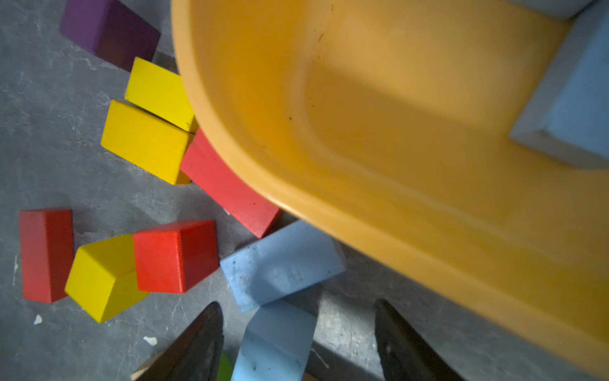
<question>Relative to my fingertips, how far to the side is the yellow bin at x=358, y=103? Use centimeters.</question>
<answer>2.8cm to the right, more or less.</answer>
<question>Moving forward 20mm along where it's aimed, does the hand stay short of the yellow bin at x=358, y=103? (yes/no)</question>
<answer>yes</answer>
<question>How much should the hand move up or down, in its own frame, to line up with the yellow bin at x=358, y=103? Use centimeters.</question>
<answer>Shift 7.6cm up.</answer>
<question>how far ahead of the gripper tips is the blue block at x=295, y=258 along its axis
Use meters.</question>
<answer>The blue block at x=295, y=258 is 0.015m ahead.</answer>
